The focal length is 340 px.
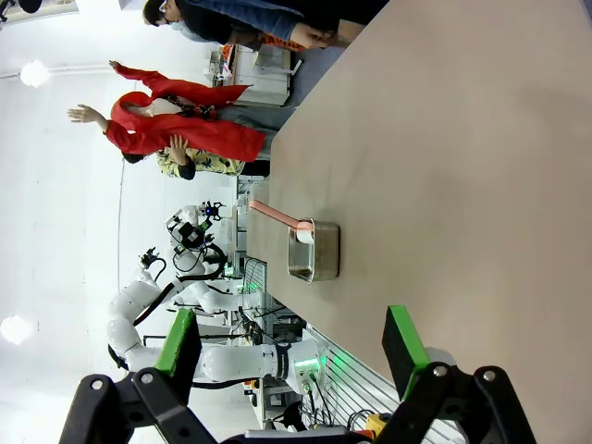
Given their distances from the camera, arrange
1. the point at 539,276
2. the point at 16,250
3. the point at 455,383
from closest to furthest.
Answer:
1. the point at 455,383
2. the point at 539,276
3. the point at 16,250

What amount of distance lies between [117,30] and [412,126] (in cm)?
512.5

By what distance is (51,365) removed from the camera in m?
3.923

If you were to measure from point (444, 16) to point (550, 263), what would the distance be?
31.9cm

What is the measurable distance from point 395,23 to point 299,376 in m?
1.014

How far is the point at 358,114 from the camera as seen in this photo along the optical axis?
0.573 m

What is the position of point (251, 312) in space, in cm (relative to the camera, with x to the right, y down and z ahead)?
(-32.8, 60.1, 233.7)

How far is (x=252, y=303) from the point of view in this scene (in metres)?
2.242

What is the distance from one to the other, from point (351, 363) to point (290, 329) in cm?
161.7

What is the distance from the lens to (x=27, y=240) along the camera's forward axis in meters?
3.815

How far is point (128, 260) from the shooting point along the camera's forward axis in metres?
4.510

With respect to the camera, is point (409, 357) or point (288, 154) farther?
point (288, 154)

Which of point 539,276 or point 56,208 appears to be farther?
point 56,208

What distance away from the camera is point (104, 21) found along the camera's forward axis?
362.2 centimetres

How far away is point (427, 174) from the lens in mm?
390

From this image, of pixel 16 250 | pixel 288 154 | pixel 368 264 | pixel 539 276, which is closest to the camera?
pixel 539 276

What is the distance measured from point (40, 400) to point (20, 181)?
11.483ft

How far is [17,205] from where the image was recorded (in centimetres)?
373.5

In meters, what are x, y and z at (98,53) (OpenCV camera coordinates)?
(-2.930, -2.584, 3.864)

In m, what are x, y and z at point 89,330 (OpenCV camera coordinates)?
(-3.139, 1.549, 4.235)

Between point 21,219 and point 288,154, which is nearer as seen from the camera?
point 288,154

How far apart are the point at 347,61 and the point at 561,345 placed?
61.5 centimetres

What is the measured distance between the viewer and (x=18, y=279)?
374.3 centimetres
